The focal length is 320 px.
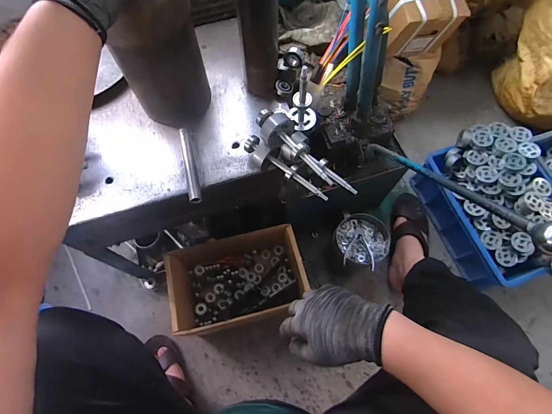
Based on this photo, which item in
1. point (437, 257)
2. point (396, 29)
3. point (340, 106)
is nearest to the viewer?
point (340, 106)

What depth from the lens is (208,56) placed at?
655 millimetres

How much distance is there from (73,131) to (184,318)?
570mm

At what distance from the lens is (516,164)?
826mm

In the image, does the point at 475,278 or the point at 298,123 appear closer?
the point at 298,123

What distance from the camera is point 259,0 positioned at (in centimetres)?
45.6

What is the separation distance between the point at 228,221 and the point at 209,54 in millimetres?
404

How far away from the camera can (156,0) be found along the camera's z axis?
376 millimetres

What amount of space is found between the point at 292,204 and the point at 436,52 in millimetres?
703

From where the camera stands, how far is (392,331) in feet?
1.164

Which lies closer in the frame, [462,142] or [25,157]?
[25,157]

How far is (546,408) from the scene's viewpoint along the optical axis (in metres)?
0.310

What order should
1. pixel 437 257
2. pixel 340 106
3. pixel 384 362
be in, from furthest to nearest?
pixel 437 257
pixel 340 106
pixel 384 362

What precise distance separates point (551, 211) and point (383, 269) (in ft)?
1.495

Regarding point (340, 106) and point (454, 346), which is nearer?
point (454, 346)

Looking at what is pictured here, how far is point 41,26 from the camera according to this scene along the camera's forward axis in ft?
0.848

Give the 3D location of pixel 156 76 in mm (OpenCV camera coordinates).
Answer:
(-177, -194, 468)

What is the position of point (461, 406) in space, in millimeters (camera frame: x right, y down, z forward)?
(187, 201, 317)

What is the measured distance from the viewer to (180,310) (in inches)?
28.68

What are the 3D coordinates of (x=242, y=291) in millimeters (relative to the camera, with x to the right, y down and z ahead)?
(-92, 233, 872)

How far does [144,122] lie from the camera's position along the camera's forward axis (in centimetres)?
59.1

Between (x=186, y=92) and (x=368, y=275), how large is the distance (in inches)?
28.29

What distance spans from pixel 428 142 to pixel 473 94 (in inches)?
10.82
